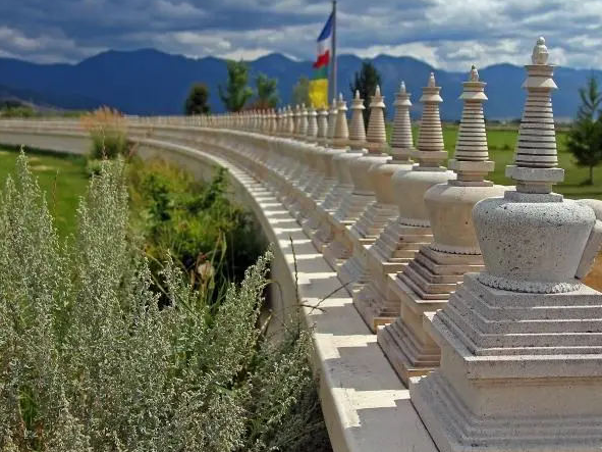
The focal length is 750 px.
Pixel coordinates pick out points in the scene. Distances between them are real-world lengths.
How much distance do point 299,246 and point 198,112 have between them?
7472 centimetres

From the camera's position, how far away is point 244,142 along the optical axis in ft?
53.6

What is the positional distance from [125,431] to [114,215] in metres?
2.41

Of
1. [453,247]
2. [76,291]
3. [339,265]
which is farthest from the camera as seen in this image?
[339,265]

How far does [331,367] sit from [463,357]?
110 centimetres

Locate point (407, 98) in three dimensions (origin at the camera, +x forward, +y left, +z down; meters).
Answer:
(4.68, -0.67, -0.79)

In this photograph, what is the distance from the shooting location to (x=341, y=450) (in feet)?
9.68

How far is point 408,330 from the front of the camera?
3561 millimetres

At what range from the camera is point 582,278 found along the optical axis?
2899 mm

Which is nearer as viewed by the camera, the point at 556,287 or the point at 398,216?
the point at 556,287

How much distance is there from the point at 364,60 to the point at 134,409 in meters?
39.0

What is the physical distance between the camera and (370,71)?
40.4 meters

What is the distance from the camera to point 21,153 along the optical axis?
4.61 meters

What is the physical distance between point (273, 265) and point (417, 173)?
3096 millimetres

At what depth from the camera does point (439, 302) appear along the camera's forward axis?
3.31 m

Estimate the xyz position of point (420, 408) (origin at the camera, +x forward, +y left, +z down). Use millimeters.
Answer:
(3001, -476, 730)

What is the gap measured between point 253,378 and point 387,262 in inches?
40.3

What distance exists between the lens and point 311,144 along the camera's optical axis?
9.21m

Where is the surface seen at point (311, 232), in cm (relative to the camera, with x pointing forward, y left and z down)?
(696, -9, 6)

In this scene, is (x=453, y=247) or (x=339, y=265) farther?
(x=339, y=265)

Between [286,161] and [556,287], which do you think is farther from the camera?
[286,161]

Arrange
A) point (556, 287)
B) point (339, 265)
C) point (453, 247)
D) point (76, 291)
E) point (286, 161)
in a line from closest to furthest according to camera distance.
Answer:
point (556, 287), point (453, 247), point (76, 291), point (339, 265), point (286, 161)

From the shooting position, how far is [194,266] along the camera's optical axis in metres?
7.00
